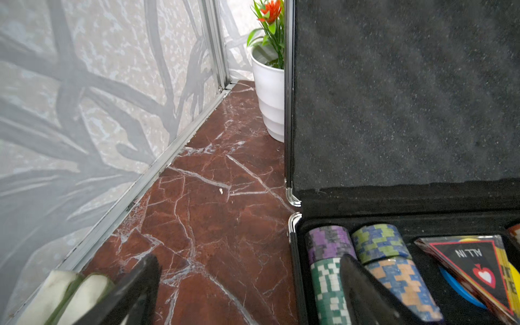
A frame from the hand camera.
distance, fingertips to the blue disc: 180mm
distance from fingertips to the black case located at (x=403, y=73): 178mm
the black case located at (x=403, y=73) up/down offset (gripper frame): 81mm up
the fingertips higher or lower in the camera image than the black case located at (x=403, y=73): lower
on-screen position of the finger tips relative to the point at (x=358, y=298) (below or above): above
